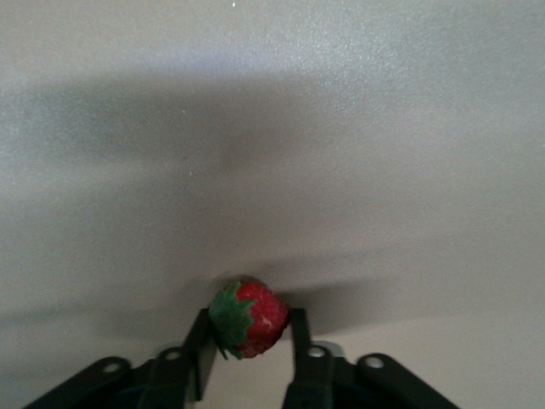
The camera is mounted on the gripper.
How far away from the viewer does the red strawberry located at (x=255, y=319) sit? 138 mm.
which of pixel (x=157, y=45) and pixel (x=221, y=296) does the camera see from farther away Pixel (x=221, y=296).
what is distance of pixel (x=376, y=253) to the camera 150 mm.
